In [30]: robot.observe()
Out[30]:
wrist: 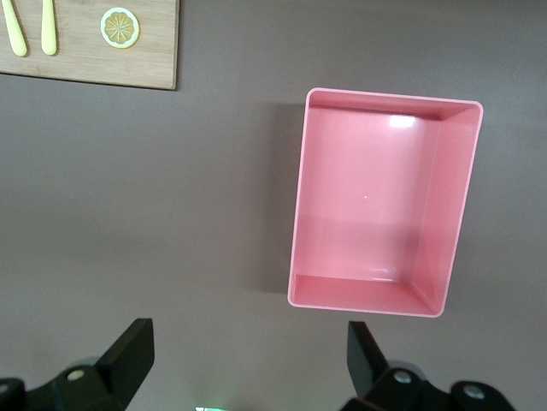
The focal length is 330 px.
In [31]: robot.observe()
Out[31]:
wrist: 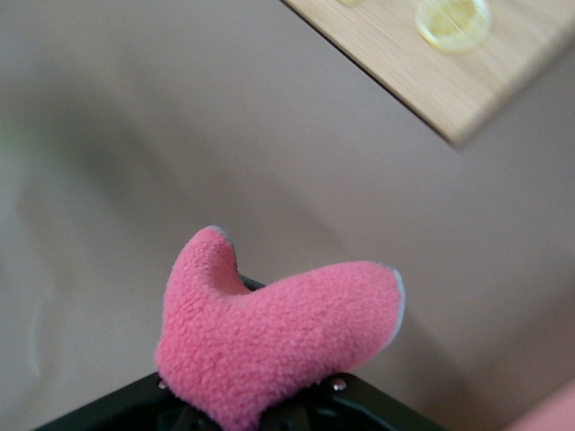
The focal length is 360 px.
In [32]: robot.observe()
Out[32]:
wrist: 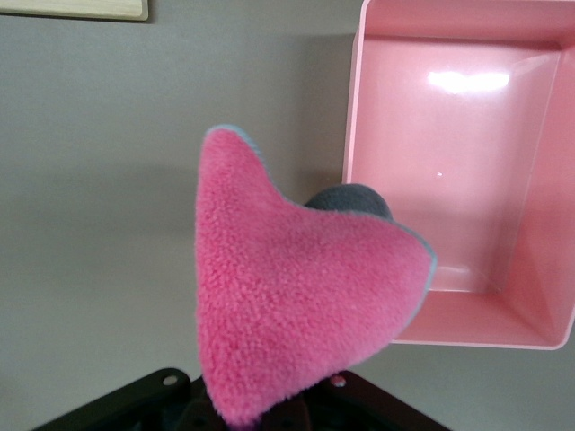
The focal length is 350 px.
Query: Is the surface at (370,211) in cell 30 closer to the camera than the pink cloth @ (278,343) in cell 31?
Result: No.
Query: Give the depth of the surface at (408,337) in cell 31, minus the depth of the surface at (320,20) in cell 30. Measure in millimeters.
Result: -164mm.
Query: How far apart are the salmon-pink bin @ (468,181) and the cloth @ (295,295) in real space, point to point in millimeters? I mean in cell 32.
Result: 371mm.
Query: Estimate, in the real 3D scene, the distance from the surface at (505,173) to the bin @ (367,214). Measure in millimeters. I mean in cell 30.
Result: 243mm.
